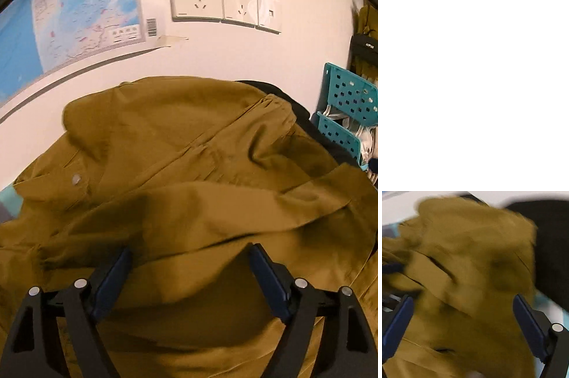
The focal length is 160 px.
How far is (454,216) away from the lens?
0.781 feet

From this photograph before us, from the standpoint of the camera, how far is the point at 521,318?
0.105 metres

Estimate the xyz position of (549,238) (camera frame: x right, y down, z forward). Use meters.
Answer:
(0.114, -0.066, 0.211)

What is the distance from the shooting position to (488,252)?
0.206m

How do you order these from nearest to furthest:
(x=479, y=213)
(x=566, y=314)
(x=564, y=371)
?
(x=564, y=371), (x=566, y=314), (x=479, y=213)

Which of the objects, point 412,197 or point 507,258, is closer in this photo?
point 507,258

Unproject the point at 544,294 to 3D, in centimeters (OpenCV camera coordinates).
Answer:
(9.5, 1.7, 20.2)

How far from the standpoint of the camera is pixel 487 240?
8.02 inches

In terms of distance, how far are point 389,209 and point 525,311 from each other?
1.544 feet

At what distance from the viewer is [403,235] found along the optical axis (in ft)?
1.205

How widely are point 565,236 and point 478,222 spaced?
0.139 m

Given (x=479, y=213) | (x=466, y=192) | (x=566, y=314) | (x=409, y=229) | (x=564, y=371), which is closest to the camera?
(x=564, y=371)

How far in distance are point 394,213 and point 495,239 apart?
0.358 meters

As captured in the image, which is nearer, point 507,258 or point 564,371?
point 564,371

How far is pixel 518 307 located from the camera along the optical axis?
0.361ft

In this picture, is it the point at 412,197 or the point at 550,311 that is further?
the point at 412,197

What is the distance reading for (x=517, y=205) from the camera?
265 millimetres

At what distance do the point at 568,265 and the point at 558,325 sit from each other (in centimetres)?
14.1

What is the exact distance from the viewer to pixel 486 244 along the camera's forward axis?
8.06 inches

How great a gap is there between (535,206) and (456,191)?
0.172m

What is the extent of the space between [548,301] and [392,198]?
45.1cm

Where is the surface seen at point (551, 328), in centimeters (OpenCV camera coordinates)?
(4.2, 2.6, 7.7)

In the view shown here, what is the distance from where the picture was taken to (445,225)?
24.0cm
